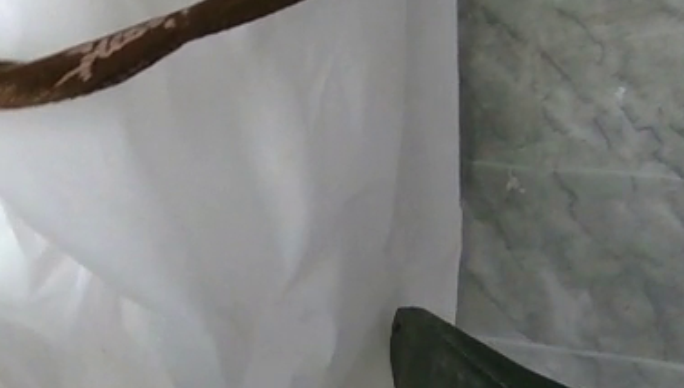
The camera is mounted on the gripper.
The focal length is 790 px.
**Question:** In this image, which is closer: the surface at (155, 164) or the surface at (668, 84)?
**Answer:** the surface at (155, 164)

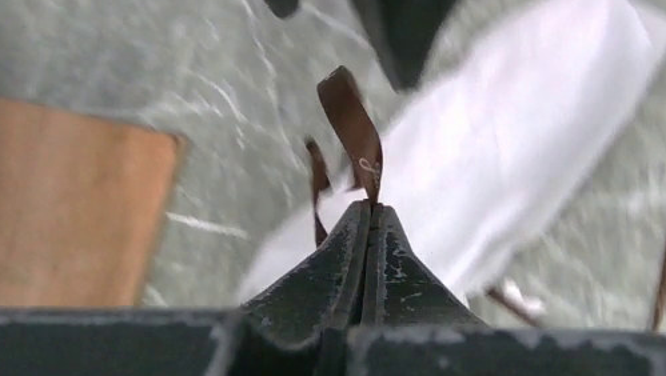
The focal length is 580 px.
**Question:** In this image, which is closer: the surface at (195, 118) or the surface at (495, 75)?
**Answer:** the surface at (495, 75)

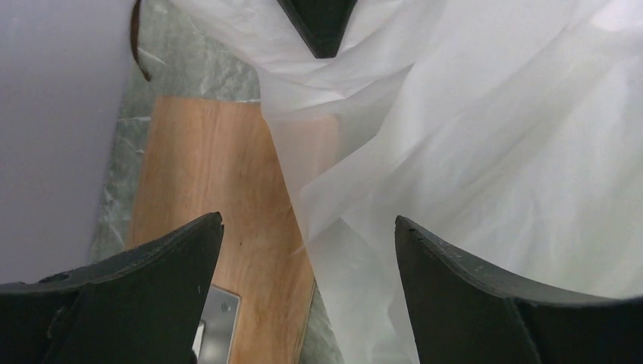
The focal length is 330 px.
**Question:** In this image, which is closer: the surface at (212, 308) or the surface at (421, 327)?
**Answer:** the surface at (421, 327)

